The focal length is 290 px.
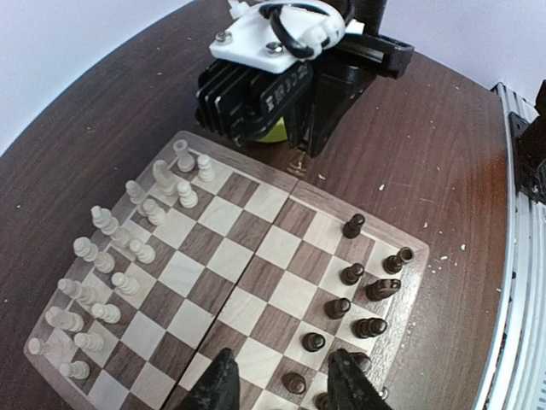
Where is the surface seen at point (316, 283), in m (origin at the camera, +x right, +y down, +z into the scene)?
(0.029, 0.056, 0.227)

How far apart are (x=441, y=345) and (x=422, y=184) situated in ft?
0.595

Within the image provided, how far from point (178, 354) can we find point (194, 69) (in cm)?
38.2

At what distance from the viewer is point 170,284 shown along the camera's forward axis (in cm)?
21.8

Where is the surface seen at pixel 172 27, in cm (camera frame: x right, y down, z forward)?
(-21.1, -36.1, 45.4)

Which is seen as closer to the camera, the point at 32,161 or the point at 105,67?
the point at 32,161

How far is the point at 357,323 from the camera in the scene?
20.5 cm

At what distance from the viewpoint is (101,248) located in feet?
0.747

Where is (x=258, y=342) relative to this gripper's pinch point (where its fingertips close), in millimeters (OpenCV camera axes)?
(-18, 44, 109)

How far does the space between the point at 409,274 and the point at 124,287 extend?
0.240 metres

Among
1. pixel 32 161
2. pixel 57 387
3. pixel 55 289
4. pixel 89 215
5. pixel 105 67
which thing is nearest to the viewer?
pixel 57 387

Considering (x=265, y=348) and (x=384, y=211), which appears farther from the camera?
(x=384, y=211)

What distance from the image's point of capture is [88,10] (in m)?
0.344

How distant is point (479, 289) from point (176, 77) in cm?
48.3

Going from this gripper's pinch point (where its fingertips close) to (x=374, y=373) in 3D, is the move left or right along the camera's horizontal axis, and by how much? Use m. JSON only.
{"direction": "right", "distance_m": 0.072}

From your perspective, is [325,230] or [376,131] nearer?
[325,230]

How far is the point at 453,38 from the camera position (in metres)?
0.443

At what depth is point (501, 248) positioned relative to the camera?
27.8cm

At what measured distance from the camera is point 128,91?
36.0cm

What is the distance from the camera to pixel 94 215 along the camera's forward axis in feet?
0.602

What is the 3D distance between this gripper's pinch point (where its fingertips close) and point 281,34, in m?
0.120

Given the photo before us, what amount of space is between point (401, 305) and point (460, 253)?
114 mm

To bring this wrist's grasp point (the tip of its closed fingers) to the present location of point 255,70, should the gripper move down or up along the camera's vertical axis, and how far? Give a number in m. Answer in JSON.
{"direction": "up", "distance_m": 0.109}

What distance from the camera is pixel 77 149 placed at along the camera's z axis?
308mm

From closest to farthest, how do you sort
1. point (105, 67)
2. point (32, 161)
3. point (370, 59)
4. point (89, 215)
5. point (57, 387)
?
point (370, 59) < point (57, 387) < point (89, 215) < point (32, 161) < point (105, 67)

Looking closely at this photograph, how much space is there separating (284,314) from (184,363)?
0.285 ft

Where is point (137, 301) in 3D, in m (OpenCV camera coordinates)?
(-0.117, 0.072, 0.209)
